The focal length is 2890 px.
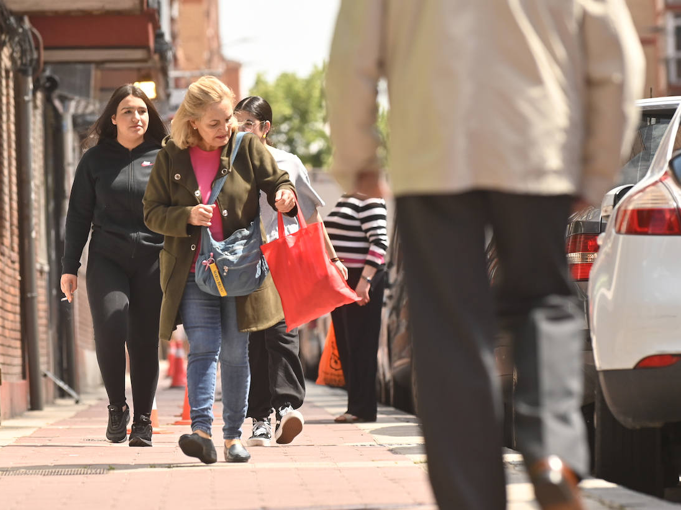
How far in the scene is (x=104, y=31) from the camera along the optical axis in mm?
29703

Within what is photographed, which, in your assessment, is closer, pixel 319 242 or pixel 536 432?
pixel 536 432

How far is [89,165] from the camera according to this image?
16506 mm

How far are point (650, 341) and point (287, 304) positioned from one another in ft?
11.3

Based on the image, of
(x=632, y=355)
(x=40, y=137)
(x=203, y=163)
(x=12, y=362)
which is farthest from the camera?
(x=40, y=137)

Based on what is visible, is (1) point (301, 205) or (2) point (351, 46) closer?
(2) point (351, 46)

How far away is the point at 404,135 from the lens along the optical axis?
735cm

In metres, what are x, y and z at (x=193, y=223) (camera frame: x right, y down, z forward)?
(-0.67, -0.15, 13.13)

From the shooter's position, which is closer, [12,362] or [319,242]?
[319,242]

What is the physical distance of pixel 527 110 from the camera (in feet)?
23.2

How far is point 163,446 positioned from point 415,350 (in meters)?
9.22

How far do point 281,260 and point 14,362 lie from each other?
1407 cm

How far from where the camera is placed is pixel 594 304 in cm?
1149

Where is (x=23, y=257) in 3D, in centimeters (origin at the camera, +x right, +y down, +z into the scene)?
(-316, 2, 2887)

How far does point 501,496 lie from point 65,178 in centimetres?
2955

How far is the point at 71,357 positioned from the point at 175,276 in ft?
69.3

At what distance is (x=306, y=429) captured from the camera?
63.2 ft

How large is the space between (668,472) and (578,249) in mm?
1937

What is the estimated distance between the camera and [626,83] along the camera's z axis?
7.40 metres

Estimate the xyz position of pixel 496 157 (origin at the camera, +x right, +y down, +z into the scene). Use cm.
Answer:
(38, -24, 703)

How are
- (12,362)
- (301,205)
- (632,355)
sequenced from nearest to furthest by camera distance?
(632,355) → (301,205) → (12,362)

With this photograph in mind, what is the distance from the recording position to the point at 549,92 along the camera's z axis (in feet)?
23.5

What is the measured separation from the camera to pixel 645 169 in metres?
14.6
